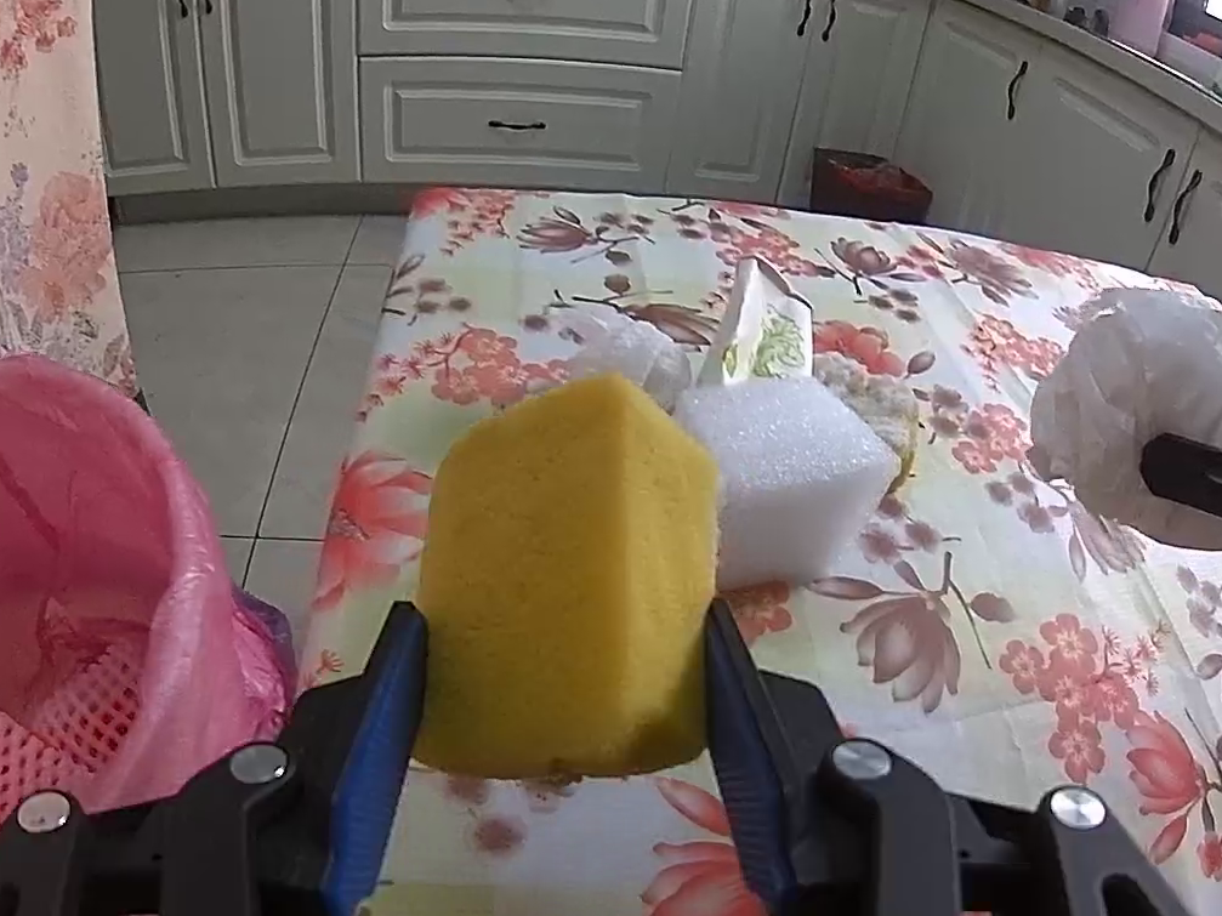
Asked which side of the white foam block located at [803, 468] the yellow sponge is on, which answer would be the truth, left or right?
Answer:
Left.
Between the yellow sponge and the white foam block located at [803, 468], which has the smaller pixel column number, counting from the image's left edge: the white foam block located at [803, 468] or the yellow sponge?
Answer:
The yellow sponge.
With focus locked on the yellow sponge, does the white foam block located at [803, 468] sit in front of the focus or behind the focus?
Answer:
Behind the focus.
